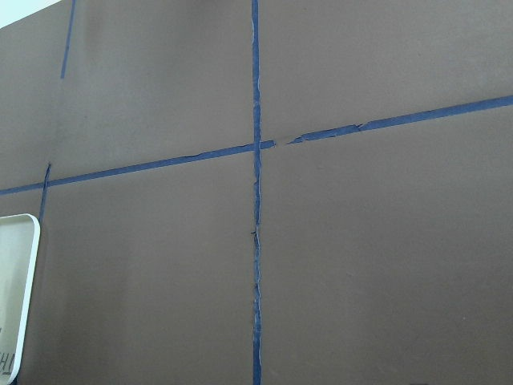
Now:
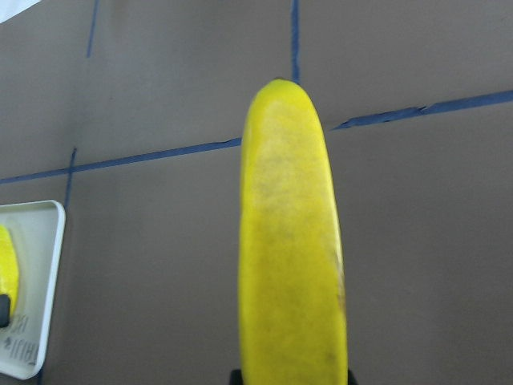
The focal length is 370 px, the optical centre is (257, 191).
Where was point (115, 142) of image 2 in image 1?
[90, 157]
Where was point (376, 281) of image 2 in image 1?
[326, 270]
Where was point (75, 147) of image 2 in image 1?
[50, 163]
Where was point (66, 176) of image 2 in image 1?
[40, 190]
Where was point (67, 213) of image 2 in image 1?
[42, 226]
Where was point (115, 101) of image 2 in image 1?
[89, 120]
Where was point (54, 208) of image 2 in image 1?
[29, 221]
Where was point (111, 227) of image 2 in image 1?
[87, 236]
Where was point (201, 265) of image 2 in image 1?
[174, 266]
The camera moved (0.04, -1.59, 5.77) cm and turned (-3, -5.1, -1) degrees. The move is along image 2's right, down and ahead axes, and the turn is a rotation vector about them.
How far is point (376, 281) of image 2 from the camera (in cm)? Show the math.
Match in image 1: (326, 270)
Lens distortion: small
Without the rotation = (326, 270) rotated by (3, 5.1, 1) degrees = (359, 253)
Parallax in y = 253 - 281 = -28 px
Pixels from centre = 253 - 191 = 62 px
Depth = (focal length * move down - pixels from centre * move ahead) / parallax = (370 * (-1.59) - 62 * 5.77) / (-28) = (-588.3 - 357.74) / (-28) = -946.04 / (-28) = 33.8 cm
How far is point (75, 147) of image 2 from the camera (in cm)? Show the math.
Match in image 1: (50, 163)
Lens distortion: small
Without the rotation = (50, 163) rotated by (3, 5.1, 1) degrees = (91, 142)
Parallax in x = 91 - 75 = 16 px
Pixels from centre = 91 - 257 = -166 px
Depth = (focal length * move right - pixels from centre * move ahead) / parallax = (370 * 0.04 - (-166) * 5.77) / 16 = (14.8 - (-957.82)) / 16 = 972.62 / 16 = 60.8 cm
